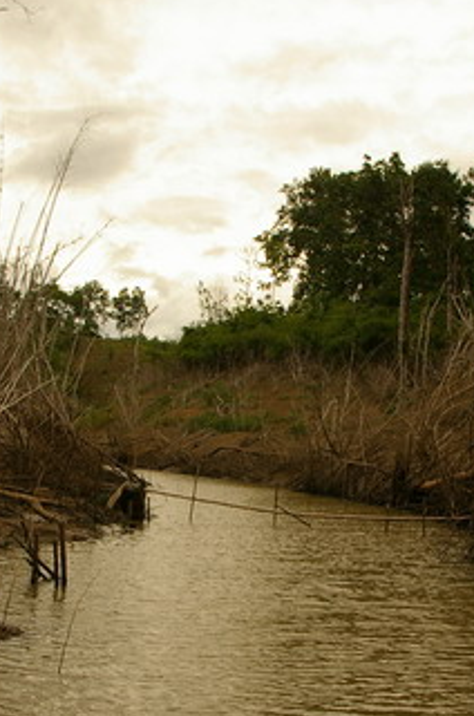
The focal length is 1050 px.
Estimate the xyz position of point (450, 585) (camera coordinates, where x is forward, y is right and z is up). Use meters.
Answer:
(7.62, 1.59, -1.68)

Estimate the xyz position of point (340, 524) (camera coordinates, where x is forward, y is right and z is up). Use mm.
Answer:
(11960, 1203, -1924)

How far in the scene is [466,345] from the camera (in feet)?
36.8

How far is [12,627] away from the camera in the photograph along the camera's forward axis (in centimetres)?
513

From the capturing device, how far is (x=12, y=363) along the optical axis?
10073 millimetres

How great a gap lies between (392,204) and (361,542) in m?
22.3

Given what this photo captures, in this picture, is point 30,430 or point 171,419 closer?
point 30,430

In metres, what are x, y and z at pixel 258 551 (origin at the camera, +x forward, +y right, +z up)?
(9.30, 0.19, -1.74)

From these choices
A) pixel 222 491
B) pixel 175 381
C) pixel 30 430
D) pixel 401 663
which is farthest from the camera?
pixel 175 381

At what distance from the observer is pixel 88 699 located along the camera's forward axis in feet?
13.1

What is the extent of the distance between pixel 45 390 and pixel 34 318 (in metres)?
0.71

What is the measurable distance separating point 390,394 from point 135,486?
30.6ft

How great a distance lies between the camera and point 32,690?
13.3 feet

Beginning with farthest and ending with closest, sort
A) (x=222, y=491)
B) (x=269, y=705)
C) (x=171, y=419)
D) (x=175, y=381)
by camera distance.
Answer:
(x=175, y=381) → (x=171, y=419) → (x=222, y=491) → (x=269, y=705)

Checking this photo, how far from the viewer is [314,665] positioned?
4851 millimetres

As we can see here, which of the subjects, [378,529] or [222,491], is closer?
[378,529]

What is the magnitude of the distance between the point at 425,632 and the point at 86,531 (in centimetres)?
456

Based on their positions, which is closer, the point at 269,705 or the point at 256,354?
the point at 269,705

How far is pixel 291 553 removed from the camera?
9240 mm

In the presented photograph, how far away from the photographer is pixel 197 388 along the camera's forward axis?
27681 millimetres

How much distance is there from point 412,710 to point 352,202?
1171 inches

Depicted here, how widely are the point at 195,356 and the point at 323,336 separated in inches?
185
